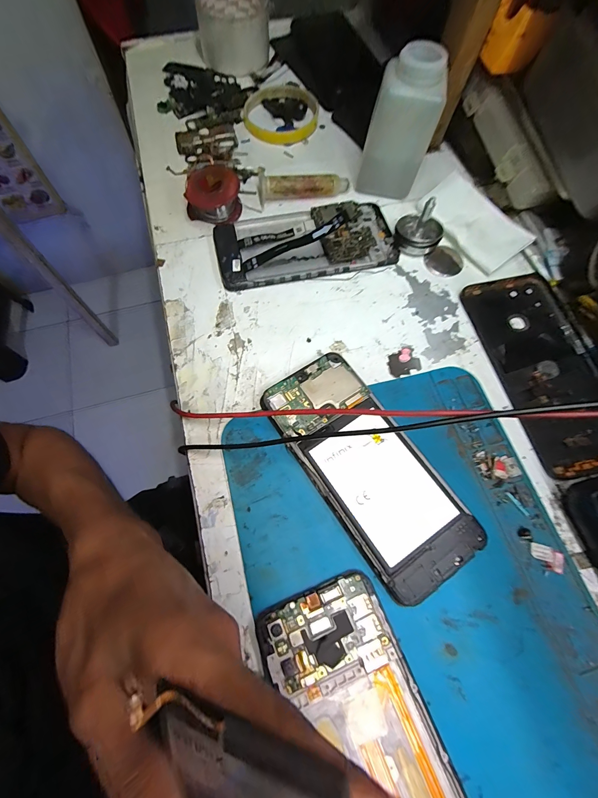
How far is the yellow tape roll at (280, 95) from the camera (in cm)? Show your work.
Edge pixels: (241, 115), (318, 115)
Real size ≈ 8.4 cm
Size in pixels = 318 − 241 = 77 px
Focal length ≈ 320 px
Distance = focal length × real size / size in pixels = 320 × 8.4 / 77 = 34.9 cm
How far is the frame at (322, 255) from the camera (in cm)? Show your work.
Edge pixels: (216, 259), (391, 230)
Real size ≈ 15.1 cm
Size in pixels = √((391 − 216)² + (259 − 230)²) = 177 px
Distance = focal length × real size / size in pixels = 320 × 15.1 / 177 = 27.3 cm
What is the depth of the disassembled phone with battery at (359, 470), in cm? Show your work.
Edge pixels: (295, 372), (449, 578)
Real size ≈ 17.4 cm
Size in pixels = √((449 − 295)² + (578 − 372)²) = 257 px
Distance = focal length × real size / size in pixels = 320 × 17.4 / 257 = 21.7 cm
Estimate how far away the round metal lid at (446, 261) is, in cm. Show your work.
Edge pixels: (424, 261), (462, 261)
Real size ≈ 3.4 cm
Size in pixels = 462 − 424 = 38 px
Distance = focal length × real size / size in pixels = 320 × 3.4 / 38 = 28.6 cm
